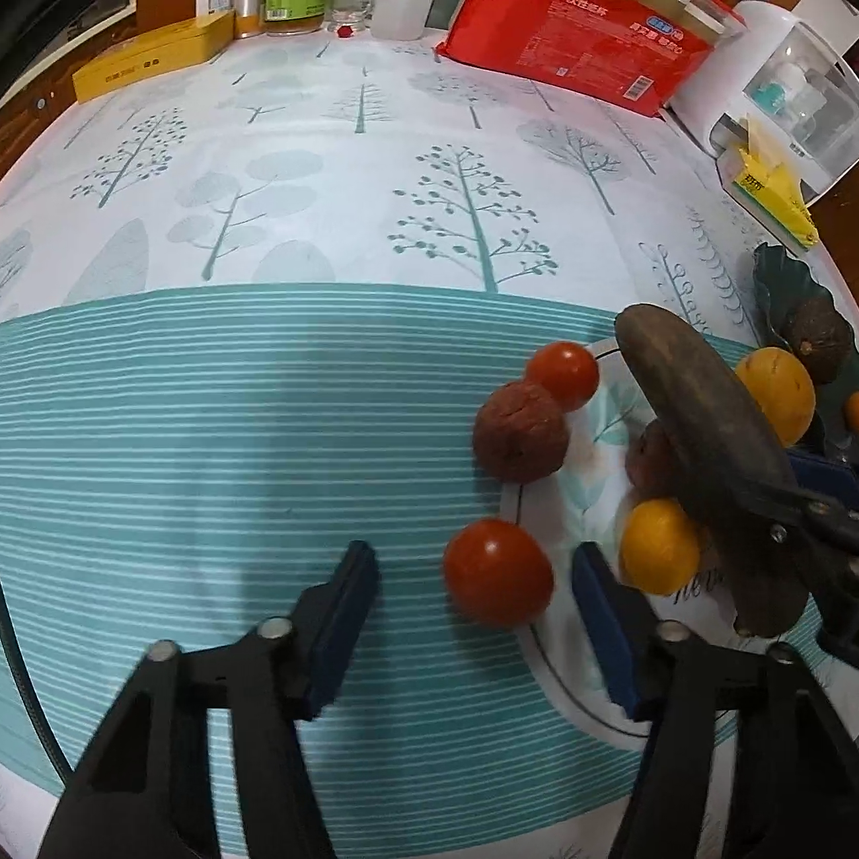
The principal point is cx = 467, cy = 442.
<question>Where in 3D space is the yellow tissue pack, relative to the camera? Use the camera axes x right, y up, z forward and give the answer in cm.</question>
<answer>[33.1, 28.2, 28.9]</answer>
